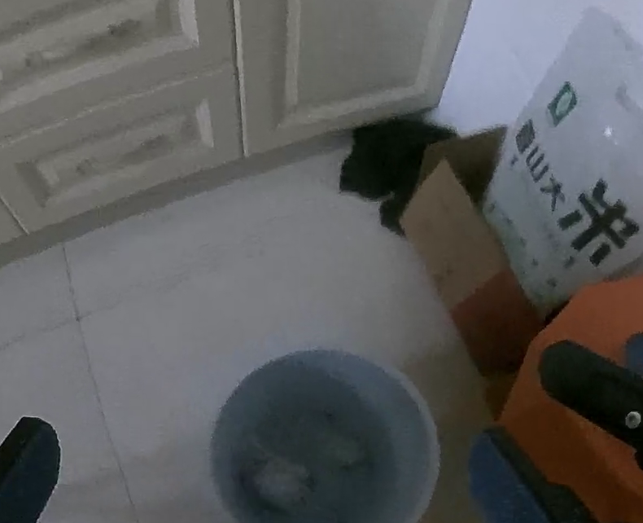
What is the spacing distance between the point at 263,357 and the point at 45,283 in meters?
0.407

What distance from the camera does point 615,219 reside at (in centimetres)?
53.1

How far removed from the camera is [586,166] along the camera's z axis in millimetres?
537

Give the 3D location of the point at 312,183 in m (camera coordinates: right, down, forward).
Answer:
(-0.014, -0.142, 0.951)

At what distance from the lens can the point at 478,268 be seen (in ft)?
2.429

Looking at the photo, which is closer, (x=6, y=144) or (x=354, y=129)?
(x=6, y=144)

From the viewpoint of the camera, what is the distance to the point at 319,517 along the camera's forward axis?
0.615 m

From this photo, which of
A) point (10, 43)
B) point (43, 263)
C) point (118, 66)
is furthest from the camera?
point (43, 263)

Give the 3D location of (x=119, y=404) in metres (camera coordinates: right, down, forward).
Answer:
(-0.309, 0.219, 0.739)

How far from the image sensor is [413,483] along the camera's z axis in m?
0.544

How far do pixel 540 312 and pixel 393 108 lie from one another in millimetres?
455

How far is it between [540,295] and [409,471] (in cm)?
29.0

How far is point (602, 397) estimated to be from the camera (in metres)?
0.137

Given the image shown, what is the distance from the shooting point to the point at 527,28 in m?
0.667

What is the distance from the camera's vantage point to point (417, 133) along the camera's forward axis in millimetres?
930

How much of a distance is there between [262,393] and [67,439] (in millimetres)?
372

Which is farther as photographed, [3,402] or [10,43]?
[3,402]

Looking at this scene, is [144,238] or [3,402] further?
[144,238]

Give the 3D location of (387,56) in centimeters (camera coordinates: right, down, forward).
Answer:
(11.0, -32.8, 78.9)

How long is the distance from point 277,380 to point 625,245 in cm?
44.0

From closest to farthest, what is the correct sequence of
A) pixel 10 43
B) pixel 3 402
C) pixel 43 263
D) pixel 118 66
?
pixel 10 43 < pixel 118 66 < pixel 3 402 < pixel 43 263

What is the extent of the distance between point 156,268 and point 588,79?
0.708m

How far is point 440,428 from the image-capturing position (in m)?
0.762
